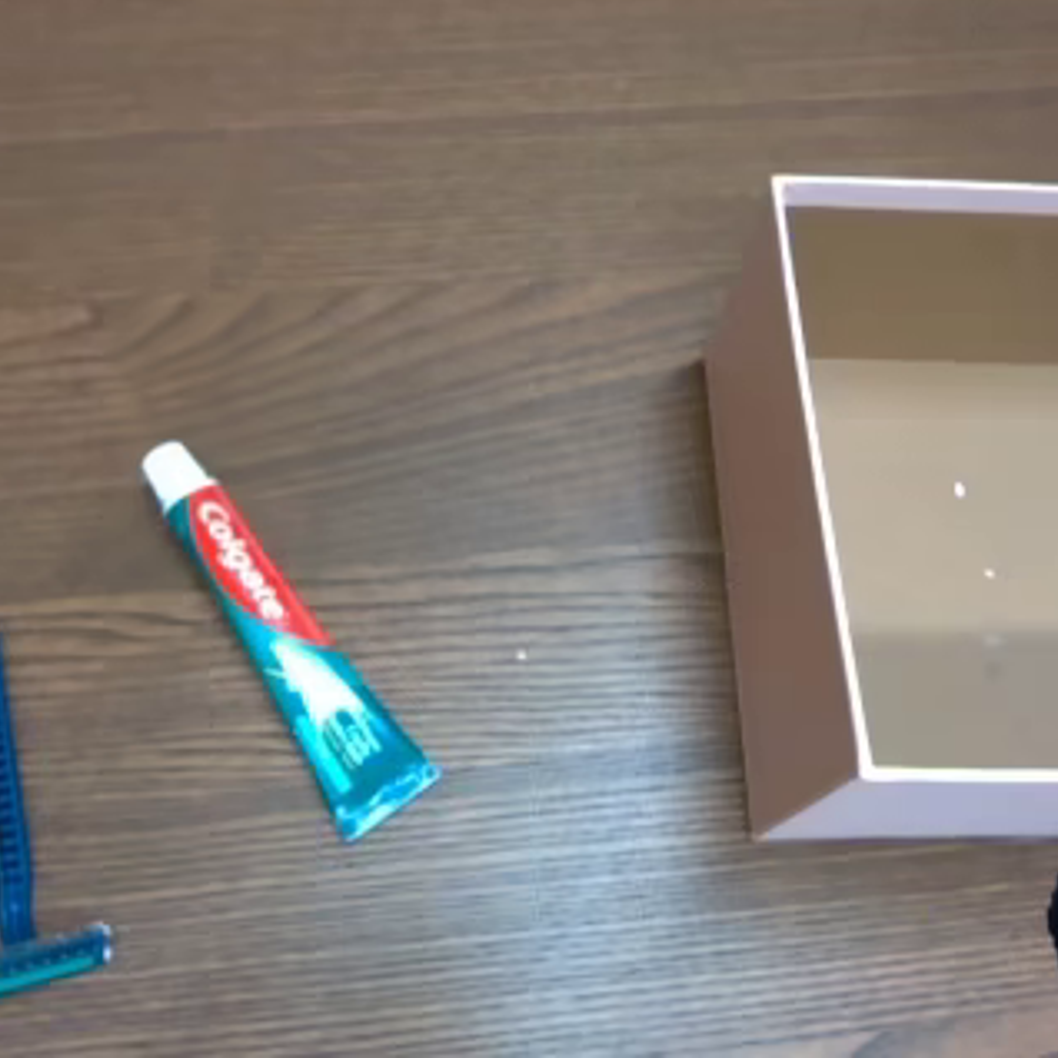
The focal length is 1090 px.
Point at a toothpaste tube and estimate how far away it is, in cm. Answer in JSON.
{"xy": [370, 763], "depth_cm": 33.4}
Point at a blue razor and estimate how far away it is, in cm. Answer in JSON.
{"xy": [31, 959], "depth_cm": 30.9}
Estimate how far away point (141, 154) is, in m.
0.456
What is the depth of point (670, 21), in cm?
51.4
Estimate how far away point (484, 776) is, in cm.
34.6
